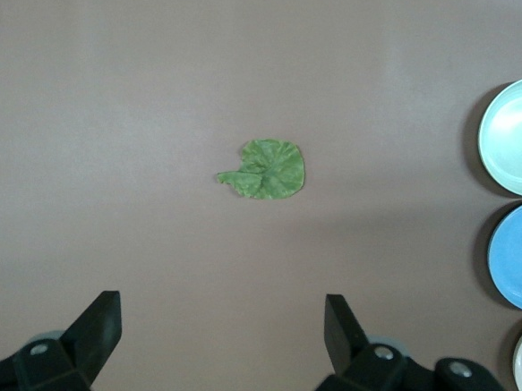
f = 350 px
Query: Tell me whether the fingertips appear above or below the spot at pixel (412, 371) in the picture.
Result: The fingertips appear above the spot at pixel (412, 371) in the picture.
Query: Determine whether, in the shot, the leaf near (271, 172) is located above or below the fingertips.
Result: In the shot, the leaf near (271, 172) is above the fingertips.
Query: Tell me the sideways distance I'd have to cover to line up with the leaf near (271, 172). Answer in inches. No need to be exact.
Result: My estimate is 2 in to the right.
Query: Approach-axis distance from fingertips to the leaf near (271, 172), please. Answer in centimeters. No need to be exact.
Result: The leaf near (271, 172): 43 cm.
